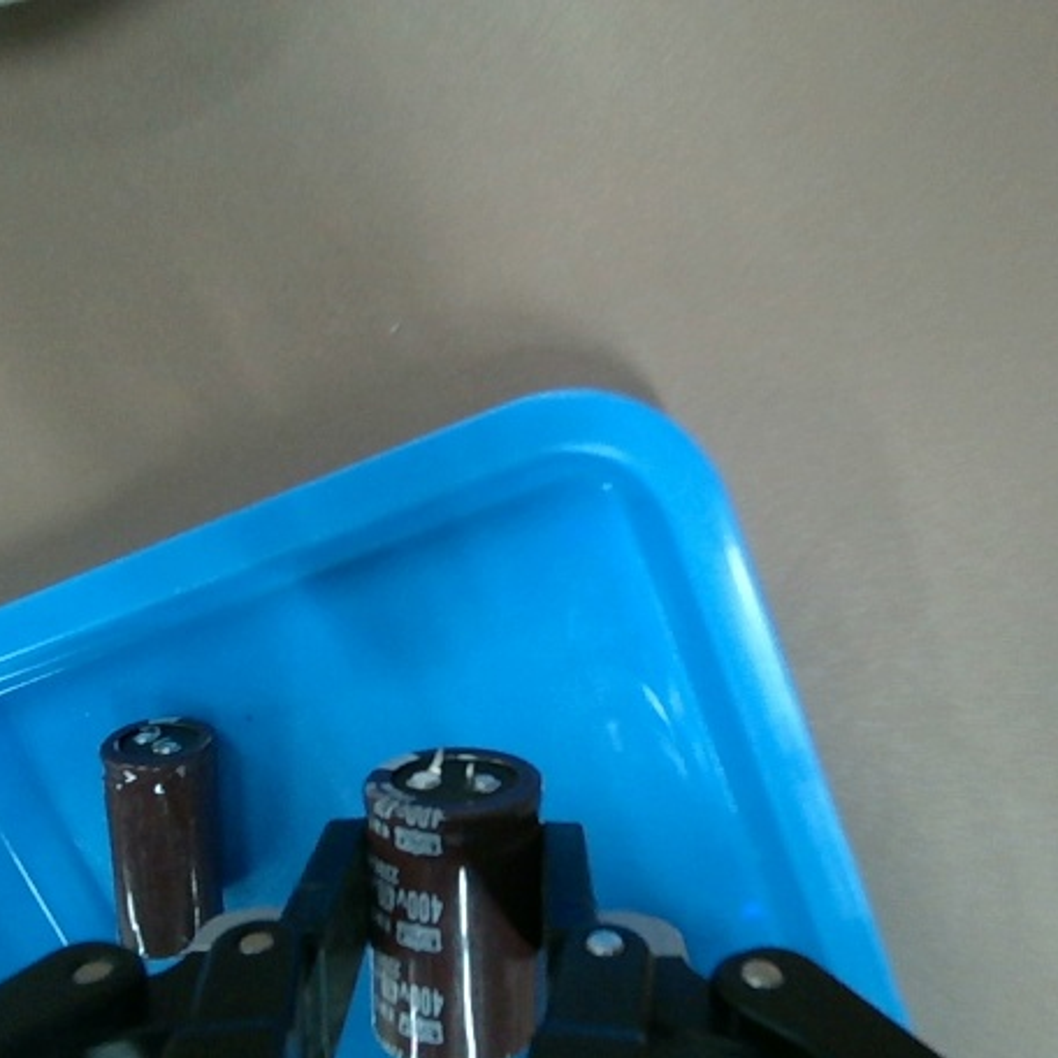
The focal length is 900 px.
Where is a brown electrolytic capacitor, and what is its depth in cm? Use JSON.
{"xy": [158, 759], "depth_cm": 24.0}
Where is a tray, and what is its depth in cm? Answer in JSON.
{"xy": [525, 581], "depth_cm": 23.9}
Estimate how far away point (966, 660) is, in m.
0.234
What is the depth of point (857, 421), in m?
0.221
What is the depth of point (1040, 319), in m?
0.211
